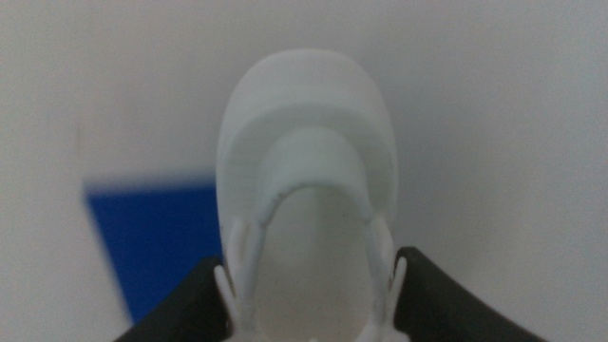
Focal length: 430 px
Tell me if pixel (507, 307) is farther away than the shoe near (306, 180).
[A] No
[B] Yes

B

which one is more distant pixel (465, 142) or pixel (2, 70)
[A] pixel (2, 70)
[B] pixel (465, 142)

B

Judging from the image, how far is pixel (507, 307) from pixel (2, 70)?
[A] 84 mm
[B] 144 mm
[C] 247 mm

C

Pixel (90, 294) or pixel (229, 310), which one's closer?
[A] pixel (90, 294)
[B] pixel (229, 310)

B

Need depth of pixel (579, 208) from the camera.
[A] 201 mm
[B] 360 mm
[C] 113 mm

A

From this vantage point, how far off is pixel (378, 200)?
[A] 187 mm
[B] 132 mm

A

